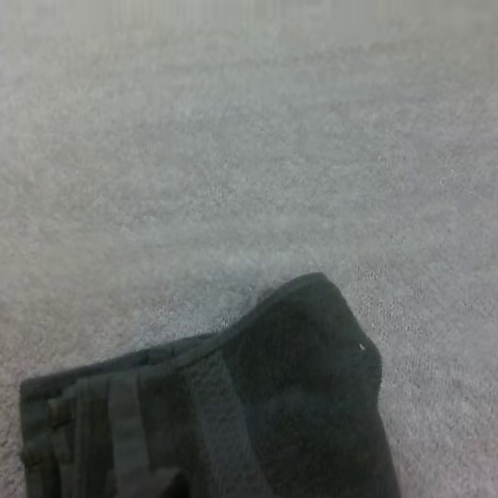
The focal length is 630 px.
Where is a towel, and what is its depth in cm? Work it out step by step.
Pixel: (285, 393)
Endpoints: (21, 385), (380, 385)
Apparent span = 380 − 21 = 359 px
Physical span ≈ 21.9 cm
Depth = focal length × physical span / apparent span = 630 × 21.9 / 359 = 38.4 cm
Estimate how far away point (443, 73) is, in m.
0.505
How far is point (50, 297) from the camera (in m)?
0.418
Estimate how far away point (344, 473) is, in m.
0.340
